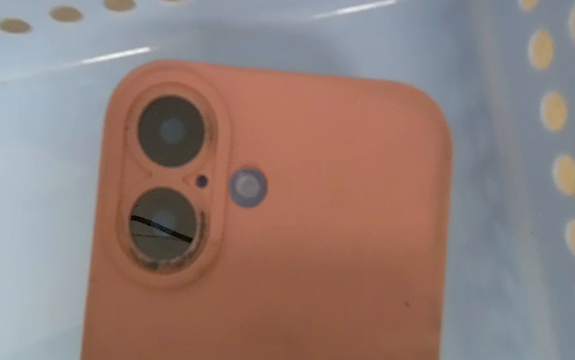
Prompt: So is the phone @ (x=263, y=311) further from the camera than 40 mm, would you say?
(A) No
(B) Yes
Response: (B) Yes

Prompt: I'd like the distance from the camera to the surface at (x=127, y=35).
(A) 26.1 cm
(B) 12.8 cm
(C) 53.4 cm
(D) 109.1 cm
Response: (B) 12.8 cm

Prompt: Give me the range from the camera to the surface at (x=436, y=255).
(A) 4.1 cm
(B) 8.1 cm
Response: (B) 8.1 cm

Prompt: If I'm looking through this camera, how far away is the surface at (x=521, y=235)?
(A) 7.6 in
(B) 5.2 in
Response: (B) 5.2 in

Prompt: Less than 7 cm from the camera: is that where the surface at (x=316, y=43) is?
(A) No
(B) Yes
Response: (A) No

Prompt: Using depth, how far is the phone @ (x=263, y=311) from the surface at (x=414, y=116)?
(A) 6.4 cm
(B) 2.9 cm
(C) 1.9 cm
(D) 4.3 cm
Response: (D) 4.3 cm

